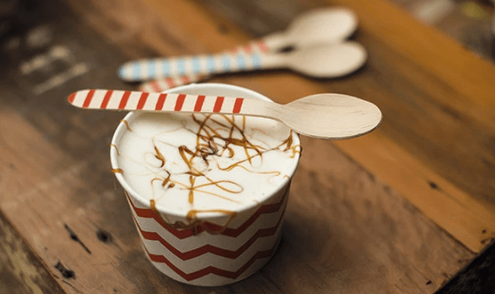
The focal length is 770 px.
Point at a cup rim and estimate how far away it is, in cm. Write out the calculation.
Pixel: (163, 208)
Edges: (111, 162), (300, 141)
Size in pixels = √((300 - 111)² + (162 - 141)²) = 190 px
True size ≈ 9.1 cm
Depth = focal length · true size / size in pixels = 770 · 9.1 / 190 = 36.9 cm
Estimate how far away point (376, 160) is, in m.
0.470
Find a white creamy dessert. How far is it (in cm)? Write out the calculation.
Pixel: (206, 161)
Edges: (118, 159), (296, 161)
Size in pixels = √((296 - 118)² + (161 - 159)²) = 178 px
True size ≈ 8.9 cm
Depth = focal length · true size / size in pixels = 770 · 8.9 / 178 = 38.5 cm
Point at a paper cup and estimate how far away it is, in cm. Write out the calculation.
Pixel: (211, 231)
Edges: (168, 91), (234, 281)
Size in pixels = √((234 - 168)² + (281 - 91)²) = 201 px
True size ≈ 9.9 cm
Depth = focal length · true size / size in pixels = 770 · 9.9 / 201 = 37.9 cm
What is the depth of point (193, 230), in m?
0.362
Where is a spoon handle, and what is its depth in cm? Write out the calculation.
Pixel: (168, 102)
Edges: (68, 98), (275, 107)
Size in pixels = √((275 - 68)² + (107 - 98)²) = 207 px
True size ≈ 10.6 cm
Depth = focal length · true size / size in pixels = 770 · 10.6 / 207 = 39.4 cm
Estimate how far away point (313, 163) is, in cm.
47.0
